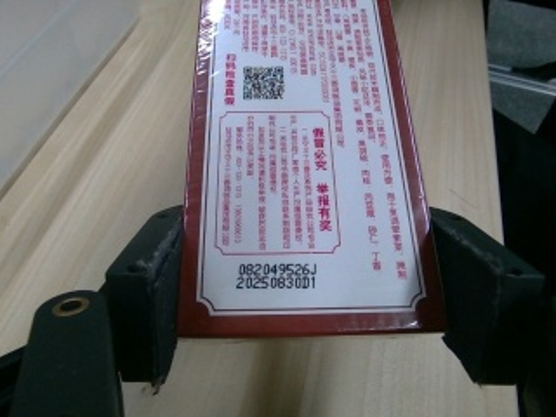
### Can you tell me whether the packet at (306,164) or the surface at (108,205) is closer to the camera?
the packet at (306,164)

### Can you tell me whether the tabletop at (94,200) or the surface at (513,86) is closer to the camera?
the tabletop at (94,200)

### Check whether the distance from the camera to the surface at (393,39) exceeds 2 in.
yes

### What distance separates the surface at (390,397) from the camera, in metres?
0.150 m

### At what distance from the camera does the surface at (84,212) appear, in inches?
7.1 in

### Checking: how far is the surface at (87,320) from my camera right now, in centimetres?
6.1 cm

